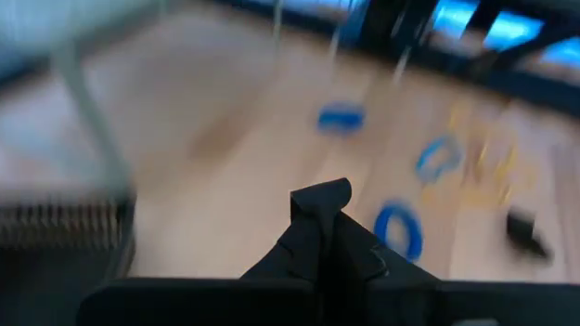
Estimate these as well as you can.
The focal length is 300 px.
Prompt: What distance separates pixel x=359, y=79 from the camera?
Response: The camera is 44.2cm from pixel x=359, y=79.

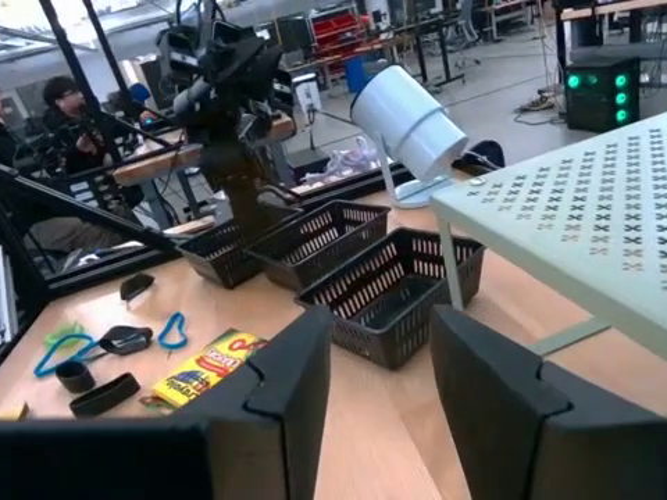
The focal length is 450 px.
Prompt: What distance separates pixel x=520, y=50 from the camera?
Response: The camera is 456.2cm from pixel x=520, y=50.

